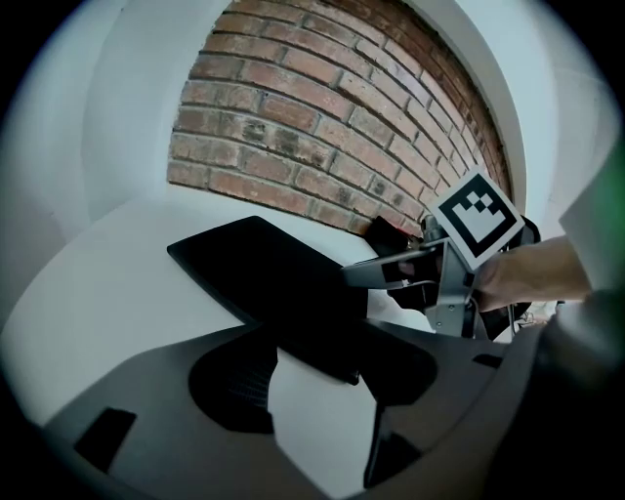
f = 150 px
Input: How far away does pixel (x=430, y=180) sit from the point where this was shot?
[A] 36.8 cm [B] 17.5 cm
Output: [A] 36.8 cm
Input: From where this photo was taken, how far away is the notebook @ (x=263, y=273)?
[A] 13.6 cm [B] 6.9 cm
Output: [A] 13.6 cm
Input: Depth check: which is nearer the camera, pixel (x=290, y=377) or pixel (x=285, y=183)?
[A] pixel (x=285, y=183) [B] pixel (x=290, y=377)
Output: [B] pixel (x=290, y=377)
Input: Using depth, how far is pixel (x=290, y=377) from the notebook @ (x=263, y=273)?
[A] 9.2 cm [B] 5.4 cm
Output: [A] 9.2 cm
Input: what depth is pixel (x=278, y=146) at
[A] 16.0 cm [B] 26.3 cm
Output: [B] 26.3 cm
Input: Camera-to-pixel (x=207, y=288) range?
[A] 5.6 cm [B] 11.8 cm
Output: [B] 11.8 cm
Input: How far does pixel (x=430, y=180) sit from pixel (x=207, y=288)?
[A] 209.4 cm [B] 57.9 cm [C] 30.4 cm [D] 110.1 cm
Output: [B] 57.9 cm
